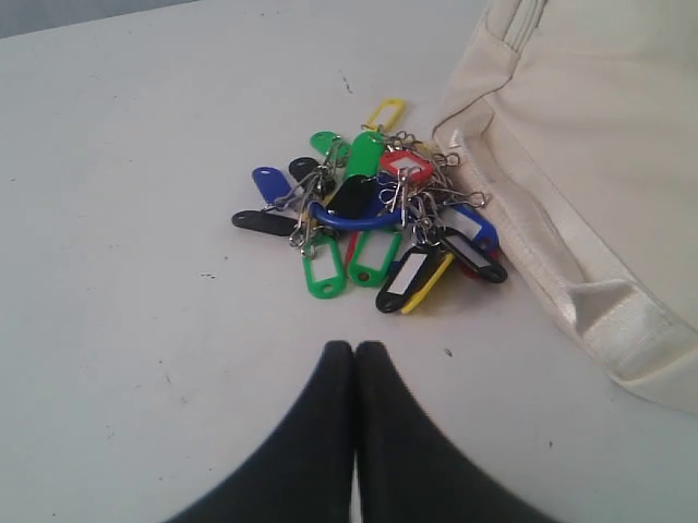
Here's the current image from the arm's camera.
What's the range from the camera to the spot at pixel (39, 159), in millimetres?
I'd estimate 432mm.
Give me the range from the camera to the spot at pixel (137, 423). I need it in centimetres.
Close to 25.6cm.
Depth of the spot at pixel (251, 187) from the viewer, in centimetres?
It's roughly 37.8cm from the lens.
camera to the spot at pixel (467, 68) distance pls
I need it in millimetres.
Roughly 383mm.
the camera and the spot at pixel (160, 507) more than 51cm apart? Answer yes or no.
no
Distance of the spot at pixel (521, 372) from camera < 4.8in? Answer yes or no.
no
